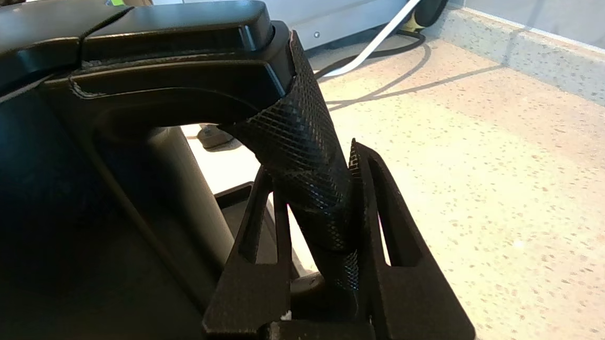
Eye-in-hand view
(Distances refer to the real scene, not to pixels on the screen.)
How far is the spot at pixel <200, 266> from the spot at pixel <560, 54>? Answer in a sentence.
That's roughly 45.4 cm.
Are the camera and the spot at pixel <559, 202> more than 16 cm apart?
yes
Taking depth into account, what's the distance between the spot at pixel <559, 202> and the spot at pixel <518, 135>? Tell me briefly.
Around 9.0 cm, point to point.
Looking at this photo, would you say the spot at pixel <200, 266> is nearer to the camera than the spot at pixel <530, 117>?
yes
Give me the depth of the spot at pixel <560, 54>. Answer in a sentence.
It's about 38.7 cm away.
Guess how far the spot at pixel <454, 123> is from the lens. Answer in a sentence.
It's about 37.3 cm away.
Guess how far the spot at pixel <522, 64> is from the lens. Tell me briefly.
43.0 cm.
I want to know how far the spot at pixel <518, 135> is from the camera. Tell me briefly.
About 34.7 cm.
